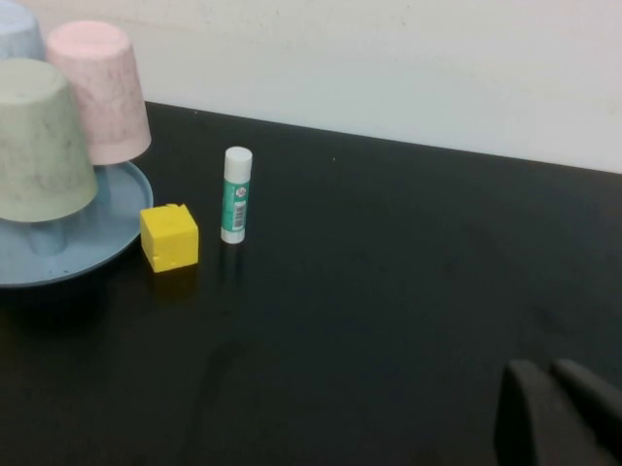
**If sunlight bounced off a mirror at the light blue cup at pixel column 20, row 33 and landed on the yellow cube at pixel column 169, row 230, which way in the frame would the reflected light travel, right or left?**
right

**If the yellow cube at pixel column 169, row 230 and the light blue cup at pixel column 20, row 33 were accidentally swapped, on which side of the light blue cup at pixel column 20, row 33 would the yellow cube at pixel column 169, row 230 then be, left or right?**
left

